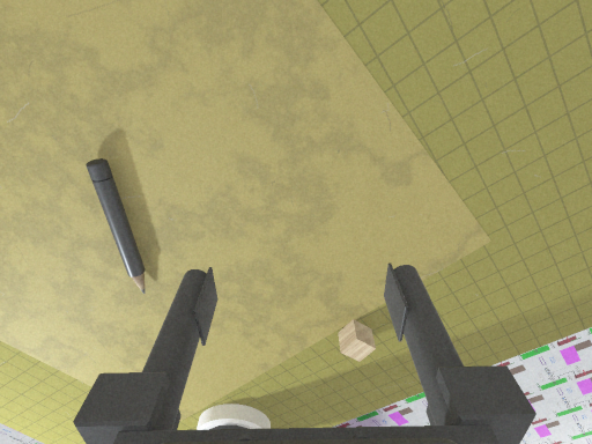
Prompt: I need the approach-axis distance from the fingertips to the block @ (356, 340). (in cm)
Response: 7.4cm

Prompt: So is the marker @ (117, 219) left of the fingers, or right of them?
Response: left

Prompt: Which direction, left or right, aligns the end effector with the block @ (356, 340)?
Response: right

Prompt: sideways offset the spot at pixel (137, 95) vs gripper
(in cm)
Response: 10.6cm left

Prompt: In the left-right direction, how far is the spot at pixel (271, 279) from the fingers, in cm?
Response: 2.4cm left

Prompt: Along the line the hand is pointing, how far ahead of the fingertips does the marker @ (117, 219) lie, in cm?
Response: 8.4cm

